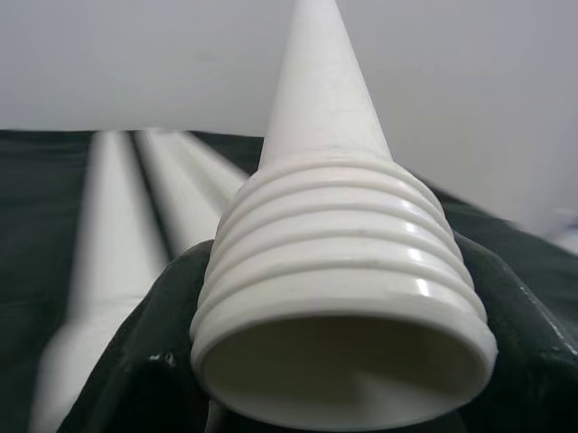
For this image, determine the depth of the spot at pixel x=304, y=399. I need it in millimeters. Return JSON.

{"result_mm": 68}

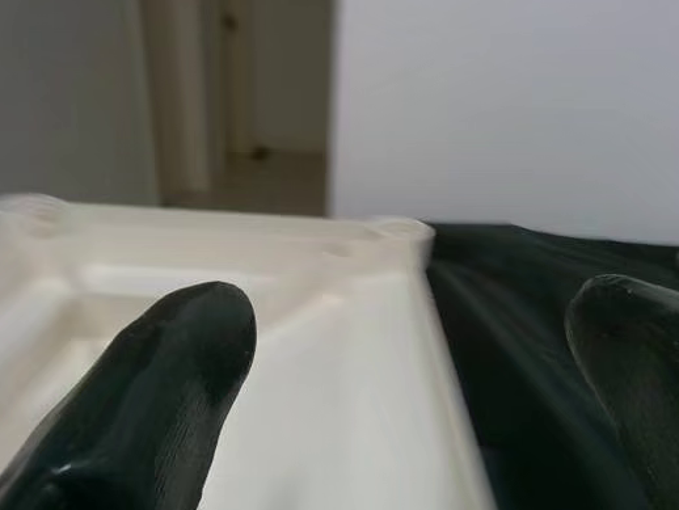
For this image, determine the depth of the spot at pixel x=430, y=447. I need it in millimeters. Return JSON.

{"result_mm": 241}

